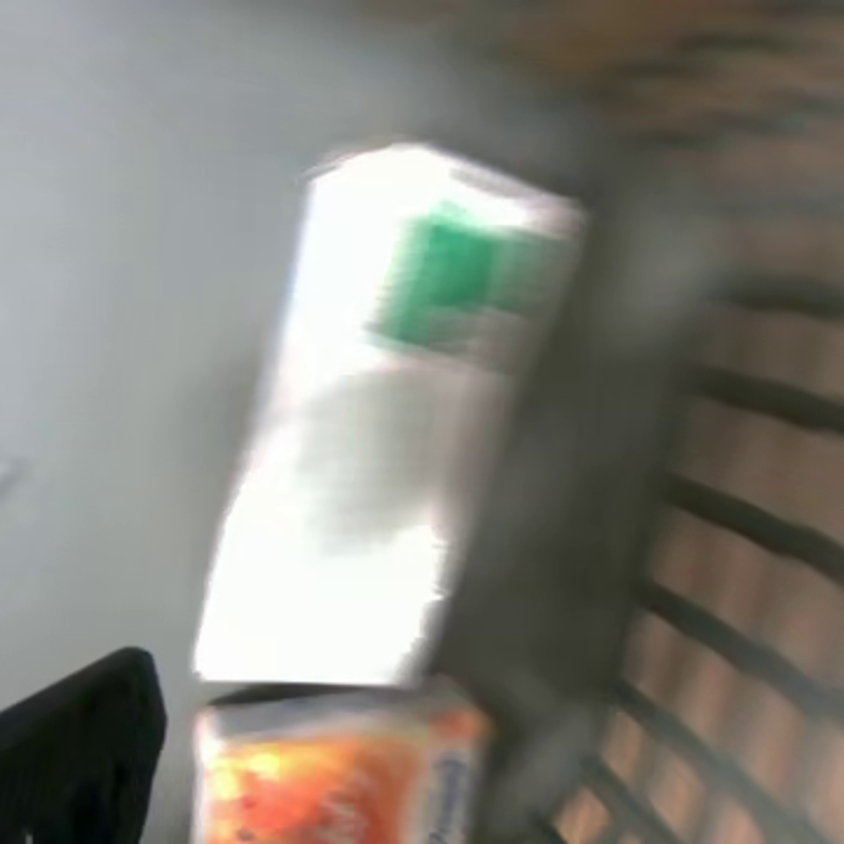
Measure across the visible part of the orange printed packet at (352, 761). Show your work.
Physical size ≈ 7.5 cm
Edges: (195, 761), (481, 761)
Size in the image = 481 − 195 = 286 px
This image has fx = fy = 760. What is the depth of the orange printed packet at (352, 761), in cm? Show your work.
Distance = focal length × physical size / size in the image = 760 × 7.5 / 286 = 19.9 cm
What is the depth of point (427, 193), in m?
0.188
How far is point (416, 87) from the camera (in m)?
0.178
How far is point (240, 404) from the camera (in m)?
0.182
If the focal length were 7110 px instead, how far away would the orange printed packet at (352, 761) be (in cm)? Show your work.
Distance = focal length × physical size / size in the image = 7110 × 7.5 / 286 = 186.5 cm
